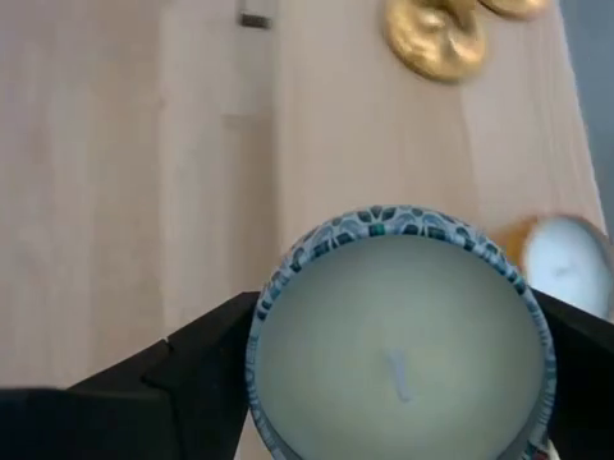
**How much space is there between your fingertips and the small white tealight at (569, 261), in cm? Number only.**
13.0

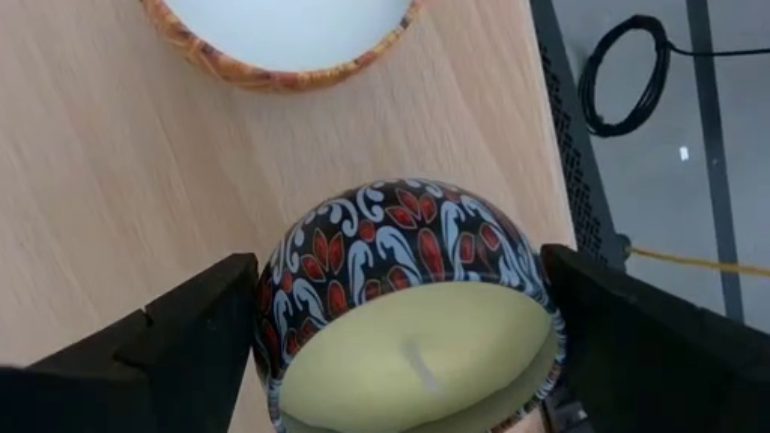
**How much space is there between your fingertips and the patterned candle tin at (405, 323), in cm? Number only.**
2.0

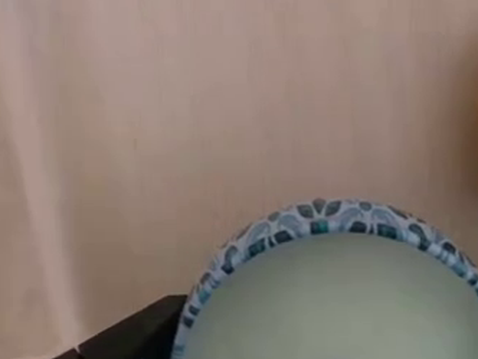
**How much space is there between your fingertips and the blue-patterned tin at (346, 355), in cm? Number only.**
3.1

